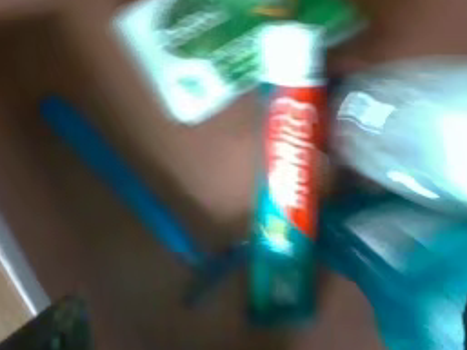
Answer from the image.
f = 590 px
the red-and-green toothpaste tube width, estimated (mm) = 25
